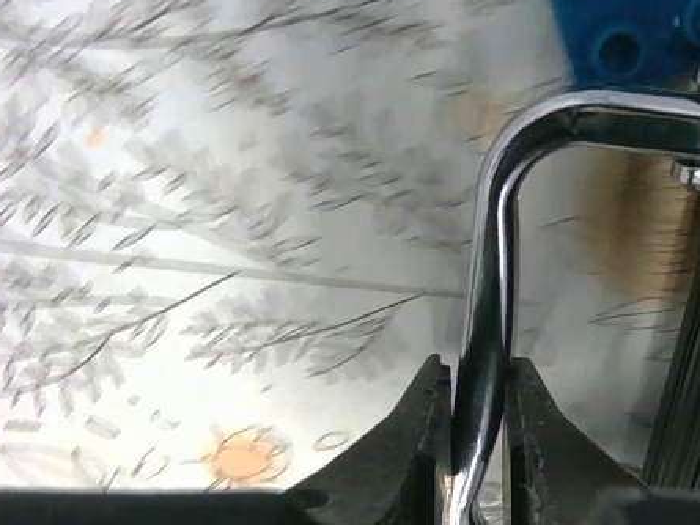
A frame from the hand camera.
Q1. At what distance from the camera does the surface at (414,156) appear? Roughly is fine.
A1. about 0.14 m

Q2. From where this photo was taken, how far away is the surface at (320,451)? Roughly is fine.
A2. about 0.17 m

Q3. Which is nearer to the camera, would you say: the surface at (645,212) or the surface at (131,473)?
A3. the surface at (645,212)

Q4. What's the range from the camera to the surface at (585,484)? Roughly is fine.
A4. about 0.07 m

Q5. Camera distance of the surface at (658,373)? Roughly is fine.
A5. about 0.15 m

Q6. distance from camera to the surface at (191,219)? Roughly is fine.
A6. about 0.15 m

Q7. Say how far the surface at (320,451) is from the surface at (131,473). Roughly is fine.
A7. about 0.05 m

